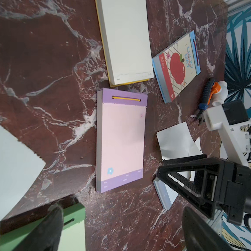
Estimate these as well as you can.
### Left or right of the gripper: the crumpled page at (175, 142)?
Right

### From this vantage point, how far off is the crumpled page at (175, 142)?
33.7 centimetres

